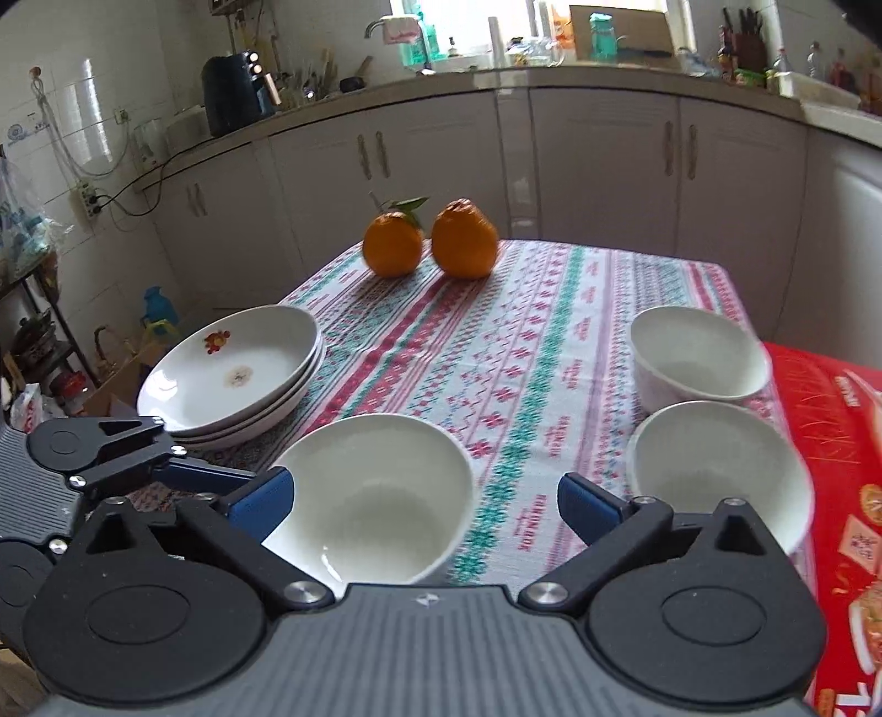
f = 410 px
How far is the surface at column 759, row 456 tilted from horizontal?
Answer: ~55 deg
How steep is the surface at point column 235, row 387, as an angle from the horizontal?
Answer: ~6 deg
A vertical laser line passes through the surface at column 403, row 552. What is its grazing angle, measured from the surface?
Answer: ~84 deg
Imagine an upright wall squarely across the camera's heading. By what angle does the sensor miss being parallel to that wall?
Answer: ~35 deg
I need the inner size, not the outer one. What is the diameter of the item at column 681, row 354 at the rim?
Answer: ~10.2 cm
